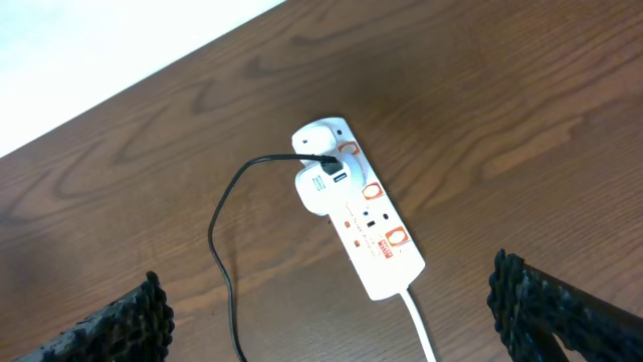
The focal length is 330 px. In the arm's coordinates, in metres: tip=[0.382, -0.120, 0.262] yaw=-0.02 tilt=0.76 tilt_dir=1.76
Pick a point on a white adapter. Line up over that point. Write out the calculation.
White adapter: pixel (340, 189)
Spot straight below the gripper: (367, 289)
Gap right in the image ≈ -0.021 m
Gap up in the image ≈ 0.094 m
Image right, in the arm's axes = (cos(yaw), sin(yaw)) = (cos(-0.02), sin(-0.02)) = (1.000, -0.020)
Image up, in the arm's axes = (-sin(yaw), cos(yaw)) = (0.020, 1.000)
Move = gap right * image right + gap up * image up = -0.021 * (1.000, -0.020) + 0.094 * (0.020, 1.000) = (-0.019, 0.094) m
New position = tip + move = (0.382, -0.120) + (-0.019, 0.094) = (0.363, -0.026) m
Length of the move = sqrt((-0.019)^2 + 0.094^2) = 0.096 m
Lined up before moving (within 0.02 m)? 0.096 >= 0.02, so no
